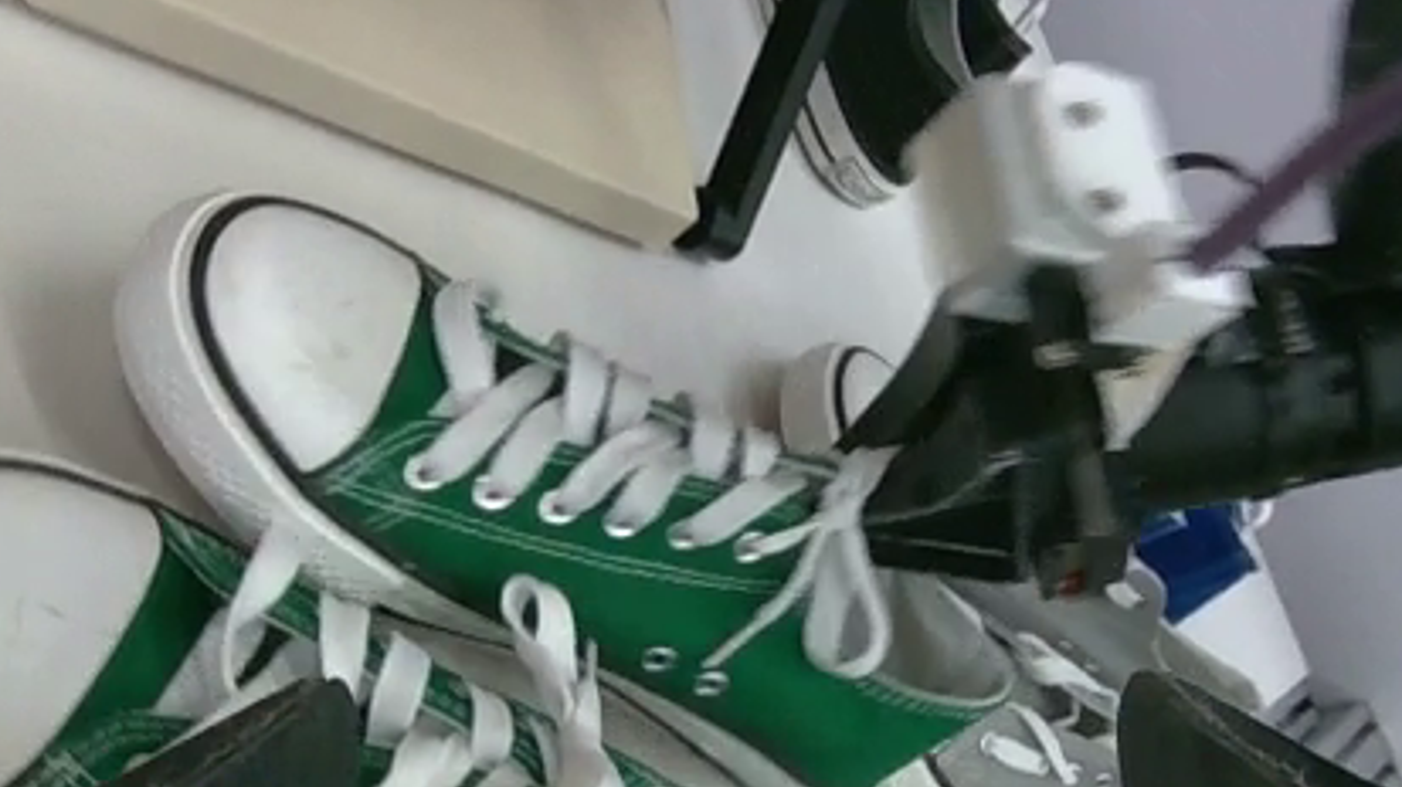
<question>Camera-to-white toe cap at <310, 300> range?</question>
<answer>29.9 centimetres</answer>
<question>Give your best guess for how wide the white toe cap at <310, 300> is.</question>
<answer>4.3 centimetres</answer>
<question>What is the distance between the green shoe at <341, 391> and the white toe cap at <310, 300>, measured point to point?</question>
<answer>2.2 centimetres</answer>
